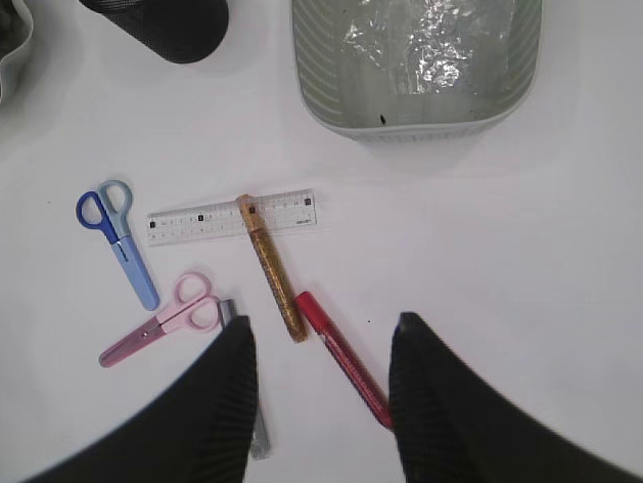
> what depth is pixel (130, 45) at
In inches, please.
18.1 in or so.
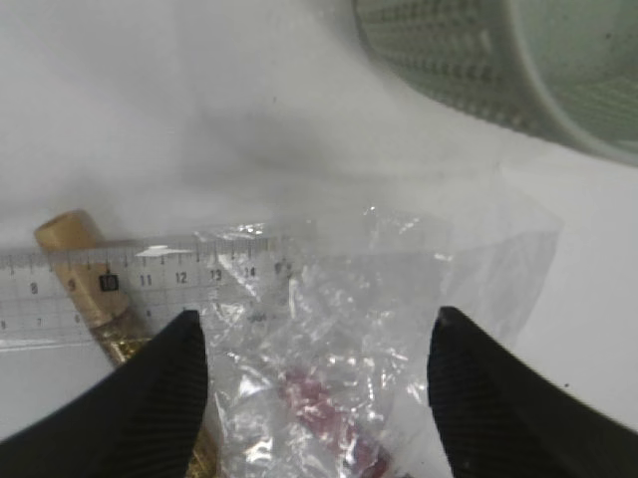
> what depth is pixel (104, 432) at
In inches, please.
2.7 in or so.
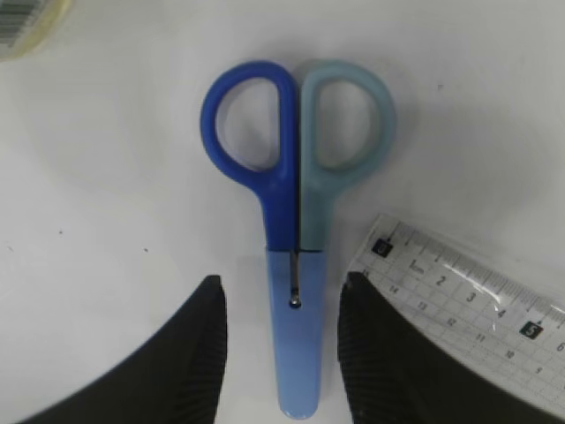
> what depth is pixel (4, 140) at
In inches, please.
5.5 in or so.
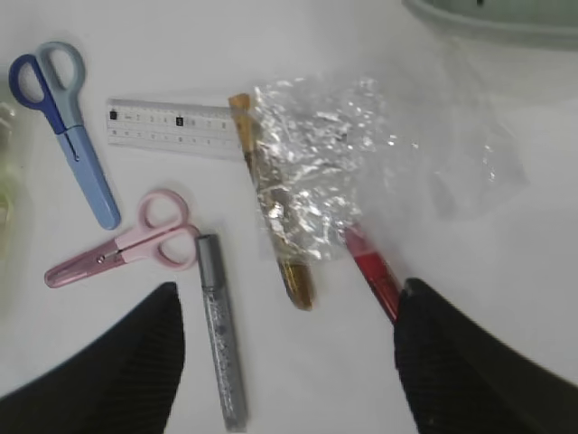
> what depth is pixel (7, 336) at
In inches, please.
13.8 in or so.
